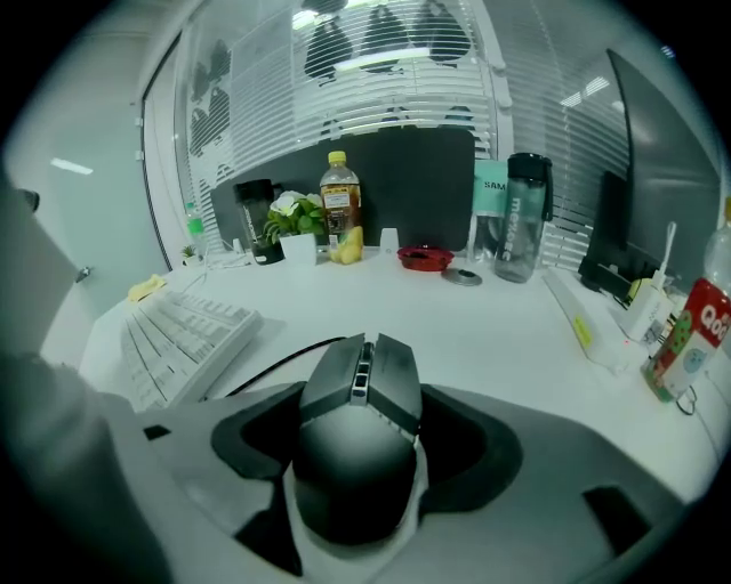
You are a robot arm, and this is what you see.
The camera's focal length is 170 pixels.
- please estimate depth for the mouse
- About 68 millimeters from the camera.
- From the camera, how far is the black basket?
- There isn't a black basket in this view.
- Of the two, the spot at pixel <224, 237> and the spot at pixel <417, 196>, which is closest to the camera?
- Should be the spot at pixel <417, 196>.
